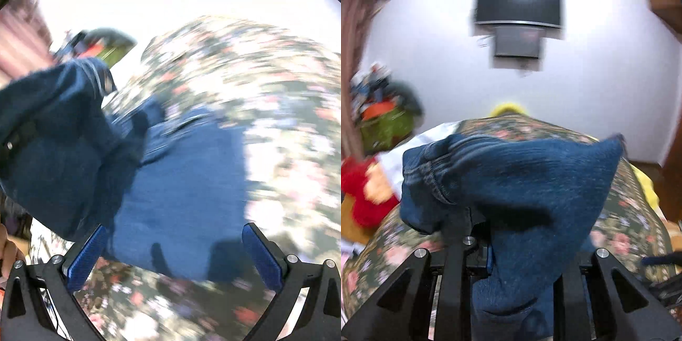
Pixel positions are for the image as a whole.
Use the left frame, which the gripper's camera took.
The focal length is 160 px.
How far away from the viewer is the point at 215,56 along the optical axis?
0.376m

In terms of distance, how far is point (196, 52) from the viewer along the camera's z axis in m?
0.385

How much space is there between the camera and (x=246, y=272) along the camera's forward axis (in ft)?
0.430

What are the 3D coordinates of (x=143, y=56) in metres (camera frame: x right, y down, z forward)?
(-0.105, -0.443, 0.502)

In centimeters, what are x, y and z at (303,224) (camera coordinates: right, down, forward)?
(14.7, 5.8, 12.6)

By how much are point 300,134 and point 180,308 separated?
0.873 ft

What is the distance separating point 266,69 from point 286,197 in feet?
0.692

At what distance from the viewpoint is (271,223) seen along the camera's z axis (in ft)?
0.491

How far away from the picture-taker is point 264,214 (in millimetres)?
159

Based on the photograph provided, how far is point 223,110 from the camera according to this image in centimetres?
23.1

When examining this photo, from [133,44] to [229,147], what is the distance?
166.3cm

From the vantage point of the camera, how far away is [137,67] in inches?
18.57

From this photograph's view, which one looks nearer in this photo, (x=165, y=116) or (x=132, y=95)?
(x=165, y=116)

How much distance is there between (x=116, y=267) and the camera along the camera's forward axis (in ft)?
0.749

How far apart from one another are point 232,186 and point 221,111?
12.4cm

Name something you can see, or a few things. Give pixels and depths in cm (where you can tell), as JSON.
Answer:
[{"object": "floral bed", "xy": [291, 131], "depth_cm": 16.4}, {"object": "denim garment", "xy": [180, 189]}]

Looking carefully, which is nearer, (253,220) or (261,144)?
(253,220)

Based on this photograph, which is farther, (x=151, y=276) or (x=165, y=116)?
(x=165, y=116)
